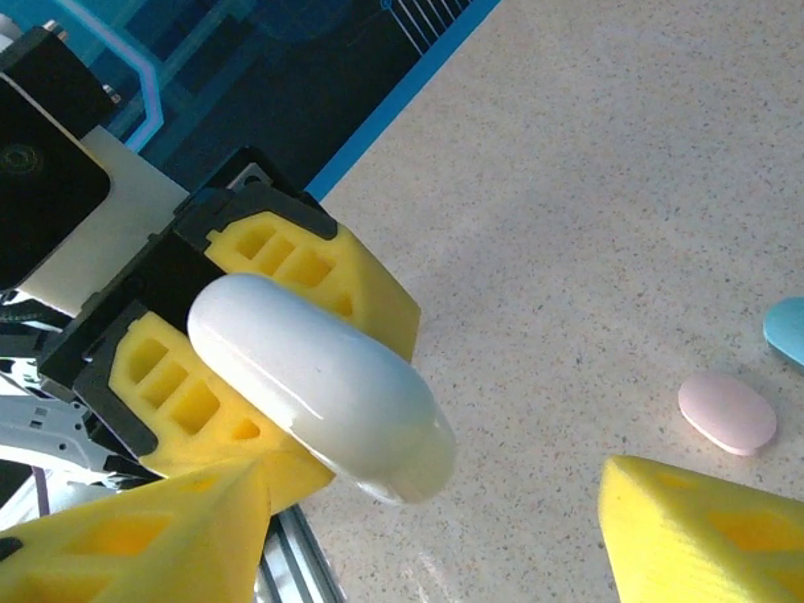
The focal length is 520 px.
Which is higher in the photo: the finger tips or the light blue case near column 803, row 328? the light blue case near column 803, row 328
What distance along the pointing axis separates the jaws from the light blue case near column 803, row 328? 21.4 centimeters
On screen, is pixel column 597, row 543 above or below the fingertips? below
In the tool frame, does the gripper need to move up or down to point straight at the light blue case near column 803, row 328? down
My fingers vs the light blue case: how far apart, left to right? 23.8 centimeters to the right
